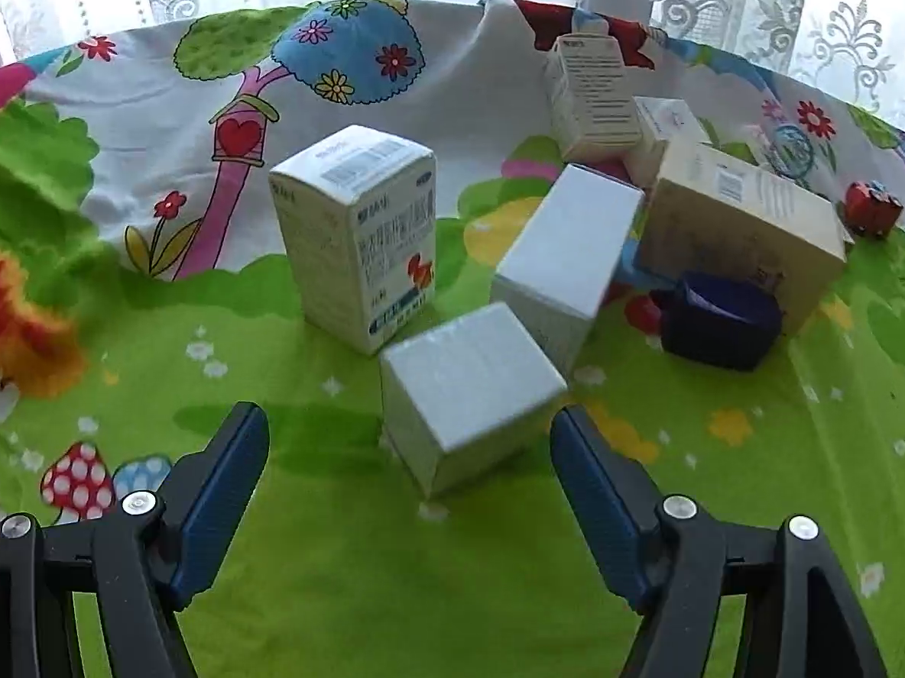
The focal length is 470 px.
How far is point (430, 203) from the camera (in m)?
0.158
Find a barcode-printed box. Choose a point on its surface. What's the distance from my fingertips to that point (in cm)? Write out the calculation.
Where the fingertips would meet: pixel (406, 405), depth: about 13.1 cm
Barcode-printed box: pixel (358, 237), depth: about 13.6 cm
Forward = object depth - fingertip depth = 13.6 - 13.1 = 0.5 cm
Right of the fingertips: about -1.4 cm
Down from the fingertips: about -4.8 cm
Straight-line distance = sqrt(forward^2 + right^2 + down^2) = sqrt(0.5^2 + (-1.4)^2 + (-4.8)^2) = 5.0 cm
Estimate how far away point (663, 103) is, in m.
0.233
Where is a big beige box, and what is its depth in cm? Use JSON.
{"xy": [744, 222], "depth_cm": 15.7}
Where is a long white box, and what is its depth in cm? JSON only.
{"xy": [561, 260], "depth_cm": 15.2}
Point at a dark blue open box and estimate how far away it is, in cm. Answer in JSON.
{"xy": [718, 321], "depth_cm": 15.4}
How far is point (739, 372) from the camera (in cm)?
16.2
